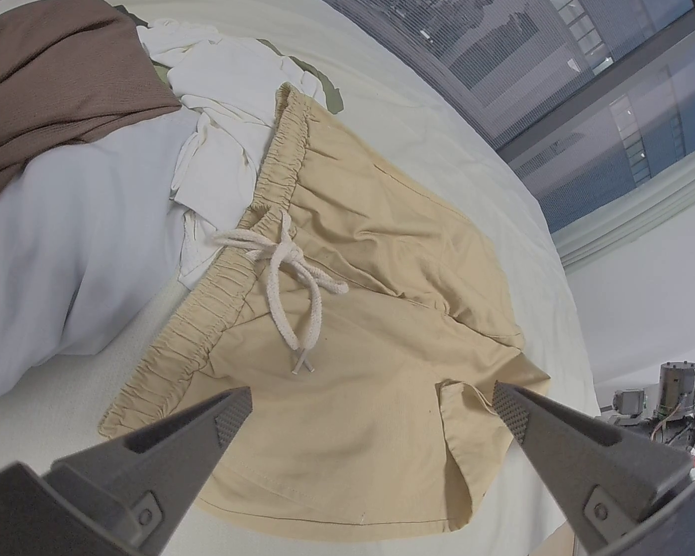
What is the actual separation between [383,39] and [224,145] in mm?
1127

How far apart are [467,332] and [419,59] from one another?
1.160 meters

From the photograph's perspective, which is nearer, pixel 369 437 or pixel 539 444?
pixel 539 444

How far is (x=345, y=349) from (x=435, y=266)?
140 mm

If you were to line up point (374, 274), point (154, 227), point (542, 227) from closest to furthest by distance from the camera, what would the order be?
point (154, 227) < point (374, 274) < point (542, 227)

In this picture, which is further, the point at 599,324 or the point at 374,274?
the point at 599,324

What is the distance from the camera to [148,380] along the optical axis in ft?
0.388

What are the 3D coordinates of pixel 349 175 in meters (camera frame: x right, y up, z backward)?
(0.002, 0.097, -0.230)

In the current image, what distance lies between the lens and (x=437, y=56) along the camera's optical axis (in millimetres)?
813

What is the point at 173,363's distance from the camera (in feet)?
0.417

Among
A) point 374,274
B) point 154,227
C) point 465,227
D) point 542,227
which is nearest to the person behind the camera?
point 154,227

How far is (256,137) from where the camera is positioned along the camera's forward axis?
0.629 ft

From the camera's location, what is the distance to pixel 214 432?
0.071 metres

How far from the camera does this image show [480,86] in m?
0.857

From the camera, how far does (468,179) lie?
0.524m

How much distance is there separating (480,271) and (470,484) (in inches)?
11.30

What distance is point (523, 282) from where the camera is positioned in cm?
49.5

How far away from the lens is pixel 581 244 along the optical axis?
1.024 meters

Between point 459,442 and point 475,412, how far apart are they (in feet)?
0.148

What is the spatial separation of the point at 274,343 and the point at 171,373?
6.5 cm

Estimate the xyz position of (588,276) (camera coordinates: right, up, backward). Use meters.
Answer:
(1.275, -0.013, -1.023)

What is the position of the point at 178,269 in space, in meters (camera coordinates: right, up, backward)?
(-0.120, 0.005, -0.165)

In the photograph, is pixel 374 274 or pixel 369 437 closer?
pixel 369 437
